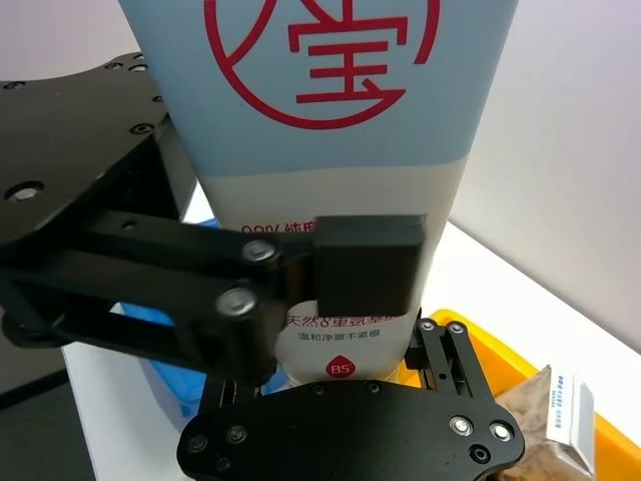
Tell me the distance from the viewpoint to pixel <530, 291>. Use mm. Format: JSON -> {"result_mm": 477}
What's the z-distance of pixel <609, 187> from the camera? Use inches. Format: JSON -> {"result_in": 15.5}
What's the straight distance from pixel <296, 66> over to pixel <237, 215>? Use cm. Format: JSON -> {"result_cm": 3.5}
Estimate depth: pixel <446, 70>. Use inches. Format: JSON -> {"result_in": 2.6}
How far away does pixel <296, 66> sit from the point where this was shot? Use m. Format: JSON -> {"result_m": 0.065}
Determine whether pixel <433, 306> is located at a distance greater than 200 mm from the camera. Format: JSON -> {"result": true}
